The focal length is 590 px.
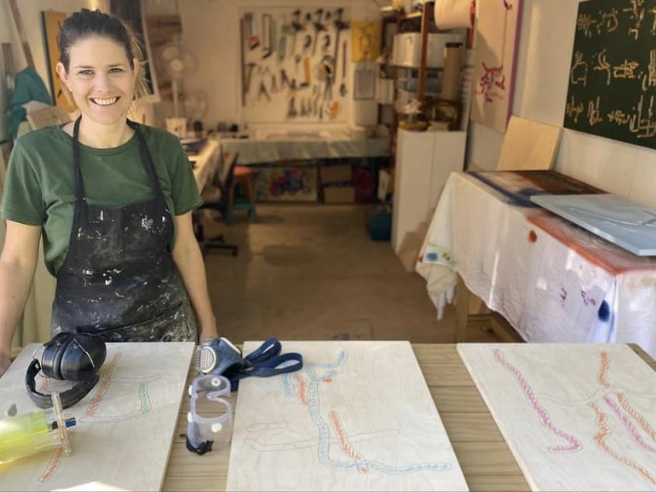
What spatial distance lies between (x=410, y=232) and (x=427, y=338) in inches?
46.9

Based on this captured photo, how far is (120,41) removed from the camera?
1.17 metres

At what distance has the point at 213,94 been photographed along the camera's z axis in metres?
5.37

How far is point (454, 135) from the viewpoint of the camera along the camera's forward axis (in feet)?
12.2

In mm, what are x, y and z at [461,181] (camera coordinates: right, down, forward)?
(548, -264, 2432)

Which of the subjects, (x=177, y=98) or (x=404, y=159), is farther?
(x=177, y=98)

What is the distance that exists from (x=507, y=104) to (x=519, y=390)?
2.23 meters

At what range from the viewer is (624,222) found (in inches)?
65.1

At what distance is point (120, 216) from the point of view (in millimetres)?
1228

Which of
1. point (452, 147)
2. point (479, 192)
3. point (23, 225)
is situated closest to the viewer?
point (23, 225)

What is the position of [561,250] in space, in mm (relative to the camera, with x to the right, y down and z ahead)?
(649, 12, 1649)

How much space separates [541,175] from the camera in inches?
94.8

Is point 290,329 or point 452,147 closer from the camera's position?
point 290,329

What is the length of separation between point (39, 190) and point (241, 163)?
402 cm

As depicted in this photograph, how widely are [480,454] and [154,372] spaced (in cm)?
53

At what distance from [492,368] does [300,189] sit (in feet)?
15.0

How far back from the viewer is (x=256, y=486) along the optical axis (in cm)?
73

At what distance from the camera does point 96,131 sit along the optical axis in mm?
1212

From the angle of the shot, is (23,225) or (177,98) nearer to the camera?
(23,225)

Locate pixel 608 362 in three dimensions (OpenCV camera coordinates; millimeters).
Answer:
(501, 208, 1062)

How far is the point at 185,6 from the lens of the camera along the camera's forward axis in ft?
10.9

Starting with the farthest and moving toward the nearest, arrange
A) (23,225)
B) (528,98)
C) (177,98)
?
(177,98) → (528,98) → (23,225)

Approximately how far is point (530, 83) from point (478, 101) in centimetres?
72
